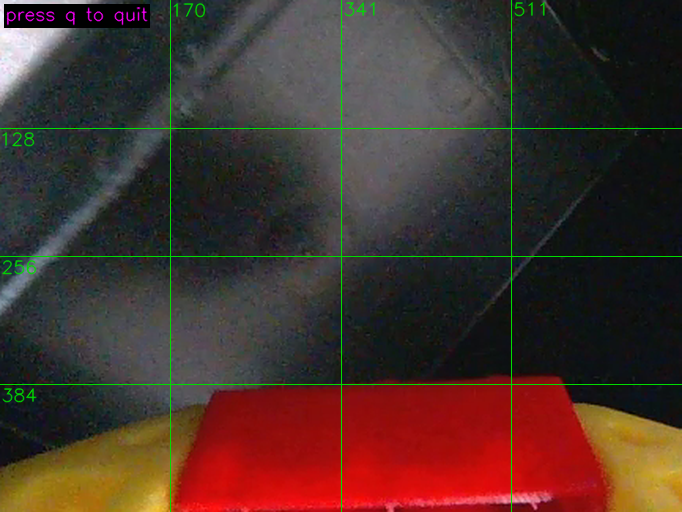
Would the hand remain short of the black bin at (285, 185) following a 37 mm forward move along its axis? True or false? True.
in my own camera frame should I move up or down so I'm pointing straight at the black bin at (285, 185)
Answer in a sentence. In the gripper's camera frame, the direction toward the black bin at (285, 185) is up.
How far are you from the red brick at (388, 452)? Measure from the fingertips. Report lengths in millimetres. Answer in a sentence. Right now, the red brick at (388, 452) is 25 mm from the gripper tips.
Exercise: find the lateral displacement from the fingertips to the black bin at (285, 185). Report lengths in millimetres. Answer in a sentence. Centering the tool tip on the black bin at (285, 185) calls for a sideways translation of 22 mm to the left.
